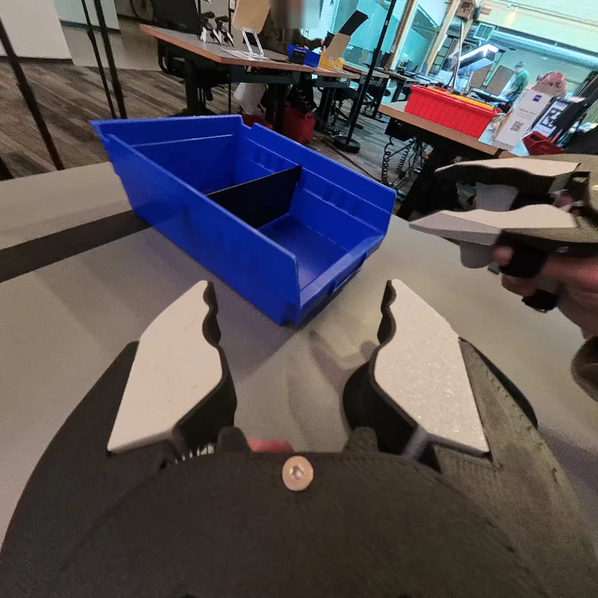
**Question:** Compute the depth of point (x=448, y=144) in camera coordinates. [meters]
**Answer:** About 1.261 m from the camera.

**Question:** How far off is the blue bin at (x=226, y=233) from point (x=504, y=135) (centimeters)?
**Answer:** Best guess: 173.0 cm.

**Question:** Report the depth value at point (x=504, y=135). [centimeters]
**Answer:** Its depth is about 128.8 cm.

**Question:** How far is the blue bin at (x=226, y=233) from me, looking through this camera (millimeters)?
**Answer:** 223 mm, roughly.

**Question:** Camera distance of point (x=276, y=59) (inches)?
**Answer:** Point (x=276, y=59) sits about 81.9 in away.

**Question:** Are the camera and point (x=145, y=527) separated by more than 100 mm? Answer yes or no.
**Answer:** no

